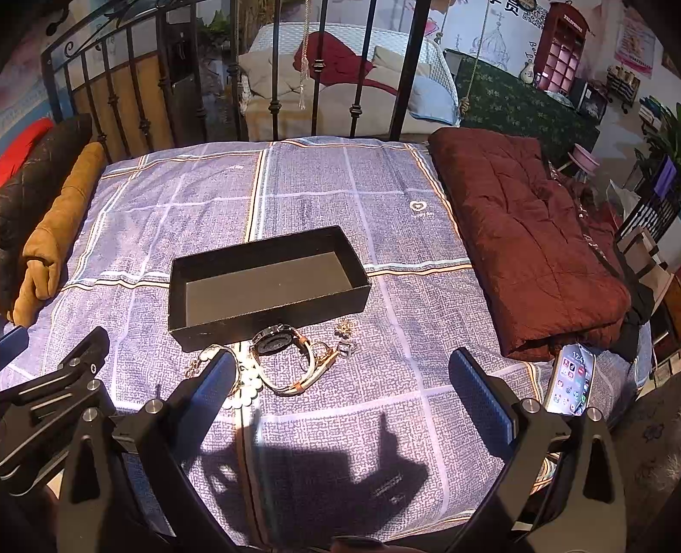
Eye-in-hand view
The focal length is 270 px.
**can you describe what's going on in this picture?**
a bed with a plaid purplish-blue cover has an open black box and a small pile of jewelry on it, with gripper jaws reaching in from the bottom. folded jackets or padded clothes lie on both sides, and a phone sits near the right edge. behind the black metal bed rail there's a white wicker sofa with cushions and a green-covered surface.

**If you measured from the camera, would the spot at pixel (527, 131) or the spot at pixel (299, 129) be closer? Reply in plain English.**
I'd say the spot at pixel (299, 129).

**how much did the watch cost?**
can't tell from a photo.

**Estimate the true distance between the spot at pixel (156, 283) and the bed located at (325, 190). Reply in plain English.**
Somewhere around 28.9 cm.

**Check which of the spot at pixel (200, 211) and the spot at pixel (156, 283) is farther from the camera. Reply in plain English.**
The spot at pixel (200, 211) is the farther one.

**How far is the bed located at (325, 190) from me, looking through this camera? Reply in plain English.**
It's about 41.3 cm away.

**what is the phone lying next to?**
it's next to the dark red padded item on the right side of the bed.

